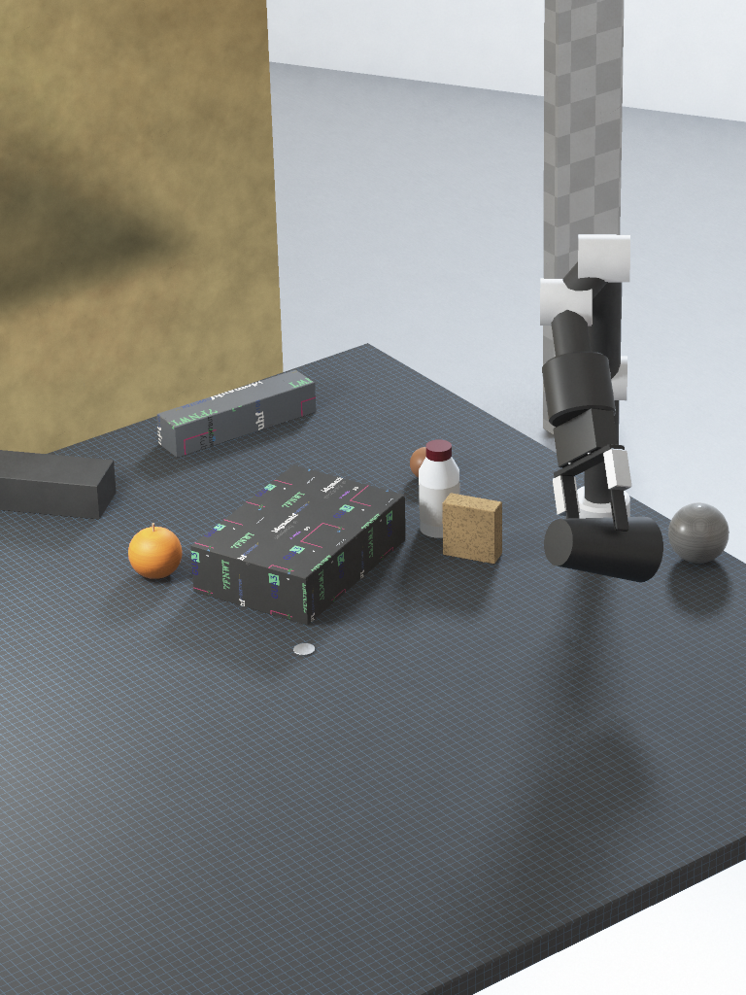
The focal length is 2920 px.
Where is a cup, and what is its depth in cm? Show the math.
Location: (606, 547)
Endpoints: (544, 549), (662, 549)
Span in the image = 662 - 544 = 118 px
True span ≈ 12.9 cm
Depth = focal length × true span / span in the image = 2920 × 12.9 / 118 = 319.2 cm
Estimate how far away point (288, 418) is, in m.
3.685
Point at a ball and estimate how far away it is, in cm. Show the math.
Location: (698, 532)
Endpoints: (668, 532), (729, 532)
Span in the image = 729 - 668 = 61 px
True span ≈ 6.8 cm
Depth = focal length × true span / span in the image = 2920 × 6.8 / 61 = 325.5 cm
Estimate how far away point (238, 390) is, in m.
3.673
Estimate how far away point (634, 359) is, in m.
5.570
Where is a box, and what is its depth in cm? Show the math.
Location: (472, 528)
Endpoints: (472, 497), (472, 559)
Span in the image = 559 - 497 = 62 px
True span ≈ 7.4 cm
Depth = focal length × true span / span in the image = 2920 × 7.4 / 62 = 348.5 cm
